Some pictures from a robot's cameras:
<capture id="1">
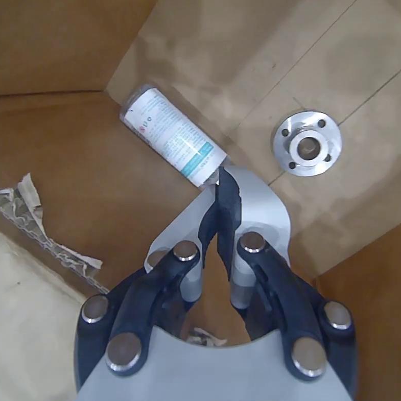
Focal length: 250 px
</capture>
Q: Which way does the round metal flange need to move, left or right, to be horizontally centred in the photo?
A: left
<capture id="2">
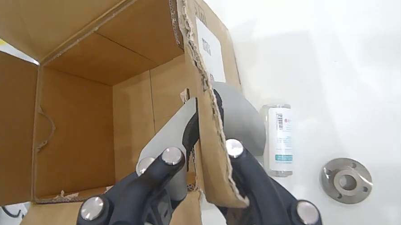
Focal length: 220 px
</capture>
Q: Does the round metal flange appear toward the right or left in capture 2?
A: right
